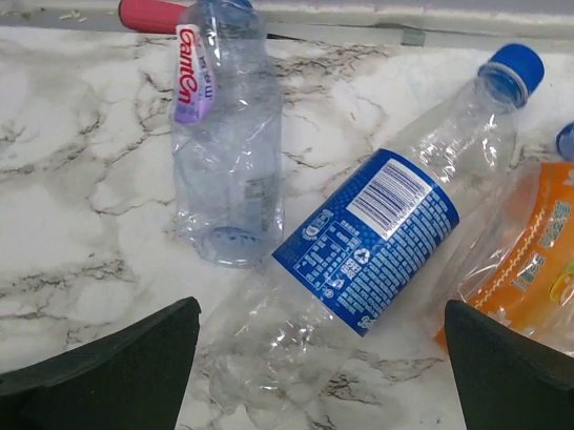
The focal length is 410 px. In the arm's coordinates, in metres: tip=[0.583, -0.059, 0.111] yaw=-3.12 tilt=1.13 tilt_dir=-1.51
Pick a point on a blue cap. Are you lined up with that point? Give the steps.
Blue cap: pixel (515, 58)
Going straight down, the gripper lands at: (331, 321)
Error right in the image ≈ 0.097 m
Error up in the image ≈ 0.136 m
Image right, in the arm's axes = (cos(yaw), sin(yaw)) = (cos(-3.12), sin(-3.12)) = (-1.000, -0.022)
Image up, in the arm's axes = (-sin(yaw), cos(yaw)) = (0.022, -1.000)
Move = error right · image right + error up · image up = 0.097 · (-1.000, -0.022) + 0.136 · (0.022, -1.000) = (-0.094, -0.138) m
Goal = tip + move = (0.583, -0.059) + (-0.094, -0.138) = (0.489, -0.197) m
Length of the move = √((-0.094)² + (-0.138)²) = 0.167 m
Lined up (within 0.02 m)? 0.167 ≥ 0.02, so no
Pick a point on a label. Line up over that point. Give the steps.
Label: pixel (372, 236)
Going straight down, the gripper lands at: (331, 321)
Error right in the image ≈ 0.020 m
Error up in the image ≈ 0.038 m
Image right, in the arm's axes = (cos(yaw), sin(yaw)) = (cos(-3.12), sin(-3.12)) = (-1.000, -0.022)
Image up, in the arm's axes = (-sin(yaw), cos(yaw)) = (0.022, -1.000)
Move = error right · image right + error up · image up = 0.020 · (-1.000, -0.022) + 0.038 · (0.022, -1.000) = (-0.019, -0.038) m
Goal = tip + move = (0.583, -0.059) + (-0.019, -0.038) = (0.564, -0.097) m
Length of the move = √((-0.019)² + (-0.038)²) = 0.042 m
Lined up already (within 0.02 m)? 0.042 ≥ 0.02, so no
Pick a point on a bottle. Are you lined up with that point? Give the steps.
Bottle: pixel (286, 333)
Going straight down, the gripper lands at: (331, 321)
Error right in the image ≈ -0.027 m
Error up in the image ≈ -0.003 m
Image right, in the arm's axes = (cos(yaw), sin(yaw)) = (cos(-3.12), sin(-3.12)) = (-1.000, -0.022)
Image up, in the arm's axes = (-sin(yaw), cos(yaw)) = (0.022, -1.000)
Move = error right · image right + error up · image up = -0.027 · (-1.000, -0.022) + (-0.003) · (0.022, -1.000) = (0.027, 0.004) m
Goal = tip + move = (0.583, -0.059) + (0.027, 0.004) = (0.610, -0.055) m
Length of the move = √(0.027² + 0.004²) = 0.027 m
Lined up (within 0.02 m)? 0.027 ≥ 0.02, so no
